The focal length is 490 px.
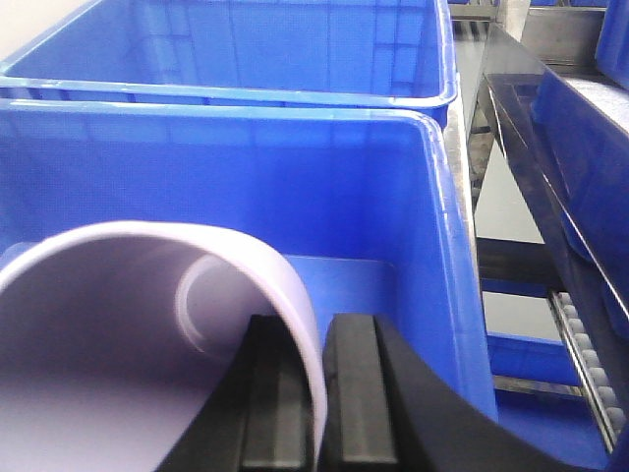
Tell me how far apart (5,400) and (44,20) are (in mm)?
575

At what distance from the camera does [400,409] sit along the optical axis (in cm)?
8.0

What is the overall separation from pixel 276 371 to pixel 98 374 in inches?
2.83

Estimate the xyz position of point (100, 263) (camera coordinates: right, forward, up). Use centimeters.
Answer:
(-5.4, 12.3, -1.1)

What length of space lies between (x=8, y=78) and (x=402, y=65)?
47.1 cm

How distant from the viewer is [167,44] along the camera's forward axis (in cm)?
70.0

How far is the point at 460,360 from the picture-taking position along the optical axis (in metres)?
0.215

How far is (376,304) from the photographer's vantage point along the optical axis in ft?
1.412

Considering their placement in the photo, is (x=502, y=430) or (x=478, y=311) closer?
(x=502, y=430)

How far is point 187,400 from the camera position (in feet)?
0.520

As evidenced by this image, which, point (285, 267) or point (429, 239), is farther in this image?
point (429, 239)

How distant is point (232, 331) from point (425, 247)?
0.172 metres

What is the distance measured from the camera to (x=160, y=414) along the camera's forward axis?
0.147m

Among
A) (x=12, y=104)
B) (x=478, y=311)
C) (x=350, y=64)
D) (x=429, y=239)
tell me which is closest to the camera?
(x=478, y=311)

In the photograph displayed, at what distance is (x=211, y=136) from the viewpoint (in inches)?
15.44

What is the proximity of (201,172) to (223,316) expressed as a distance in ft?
0.827

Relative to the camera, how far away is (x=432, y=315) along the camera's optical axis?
27.5cm

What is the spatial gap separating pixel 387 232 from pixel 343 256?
5.4 cm

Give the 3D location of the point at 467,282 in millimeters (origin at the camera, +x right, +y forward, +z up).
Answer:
(78, 247, -32)

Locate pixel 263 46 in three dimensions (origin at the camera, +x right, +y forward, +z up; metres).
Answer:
(-0.070, 0.689, 0.245)

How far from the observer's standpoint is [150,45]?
2.259ft

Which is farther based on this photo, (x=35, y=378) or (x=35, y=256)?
(x=35, y=378)

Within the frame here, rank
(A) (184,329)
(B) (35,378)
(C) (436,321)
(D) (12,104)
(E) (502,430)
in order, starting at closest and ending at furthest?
(E) (502,430) → (B) (35,378) → (A) (184,329) → (C) (436,321) → (D) (12,104)
